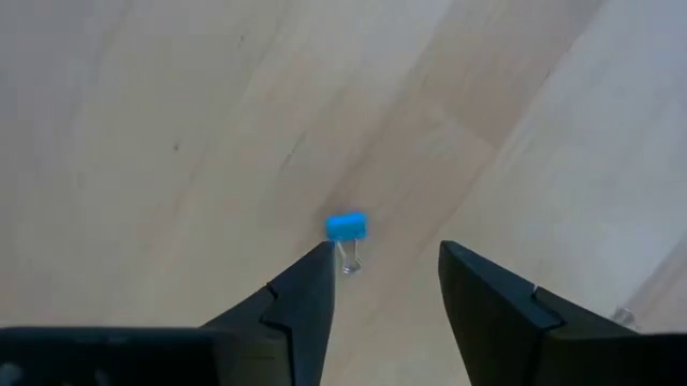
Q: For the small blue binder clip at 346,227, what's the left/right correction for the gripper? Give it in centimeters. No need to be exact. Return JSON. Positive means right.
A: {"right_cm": -1}
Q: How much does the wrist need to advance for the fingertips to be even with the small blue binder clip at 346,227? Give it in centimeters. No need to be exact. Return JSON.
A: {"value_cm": 3}
